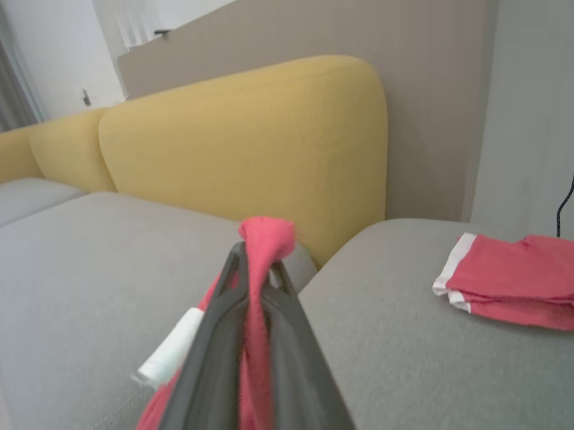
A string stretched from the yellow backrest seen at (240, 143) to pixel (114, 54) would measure 119.8 centimeters.
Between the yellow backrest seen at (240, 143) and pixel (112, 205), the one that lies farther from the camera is pixel (112, 205).
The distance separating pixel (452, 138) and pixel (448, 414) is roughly 64.4 centimeters.
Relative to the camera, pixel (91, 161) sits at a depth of 126.6 centimeters.
